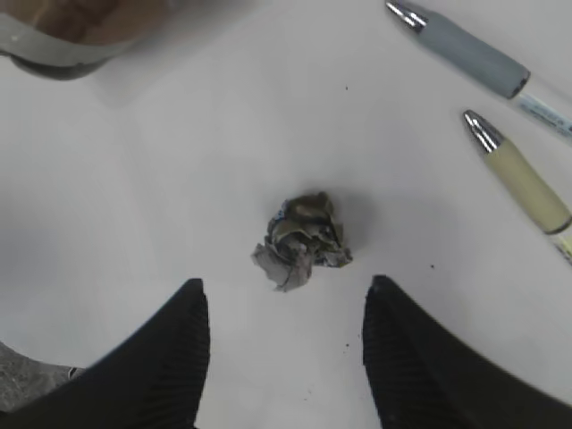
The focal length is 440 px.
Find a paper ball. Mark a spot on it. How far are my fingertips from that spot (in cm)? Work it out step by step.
Where the fingertips would meet: at (283, 289), depth ≈ 12.1 cm
Paper ball: at (303, 241), depth ≈ 16.2 cm
Forward = object depth - fingertip depth = 16.2 - 12.1 = 4.1 cm
Right of the fingertips ≈ 0.7 cm
Down from the fingertips ≈ -0.9 cm
Distance = √(forward² + right² + down²) = √(4.1² + 0.7² + (-0.9)²) = 4.3 cm
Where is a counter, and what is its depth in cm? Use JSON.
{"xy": [133, 179], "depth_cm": 19.3}
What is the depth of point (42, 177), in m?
0.20
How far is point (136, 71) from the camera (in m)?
0.18
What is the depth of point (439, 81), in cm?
16.3
